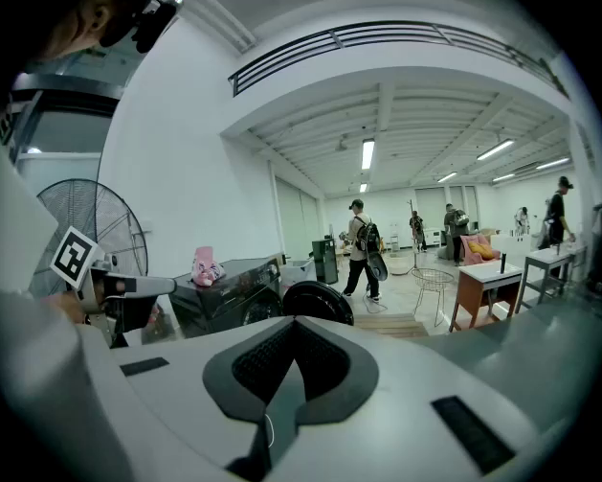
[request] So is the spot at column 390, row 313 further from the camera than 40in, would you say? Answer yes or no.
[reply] Yes
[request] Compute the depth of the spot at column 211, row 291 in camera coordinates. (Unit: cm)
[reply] Approx. 51.7cm
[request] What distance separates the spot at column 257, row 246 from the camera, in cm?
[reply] Approx. 198.1cm
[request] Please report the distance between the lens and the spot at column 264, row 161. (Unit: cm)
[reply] Approx. 231.7cm
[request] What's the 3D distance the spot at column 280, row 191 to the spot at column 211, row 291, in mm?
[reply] Approx. 2909mm
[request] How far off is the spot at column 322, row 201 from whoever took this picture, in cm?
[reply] Approx. 554.2cm
